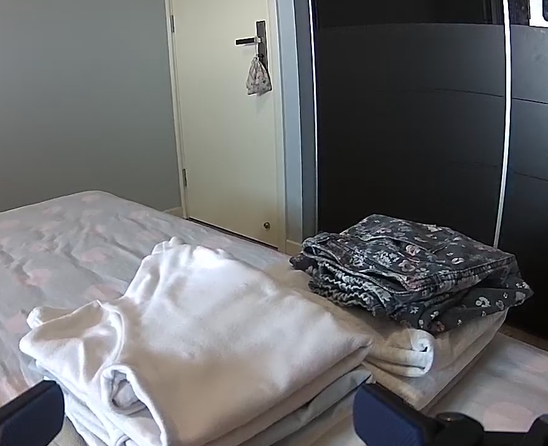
From where the picture was taken, point (145, 195) is about 2.45 meters away.
The distance from the camera to point (194, 362) is 0.36 meters.
Out of point (26, 101) and point (462, 178), the one further from the camera is point (26, 101).
Measured in 3D, the distance from point (194, 362) to point (281, 167) is 1.71 meters.
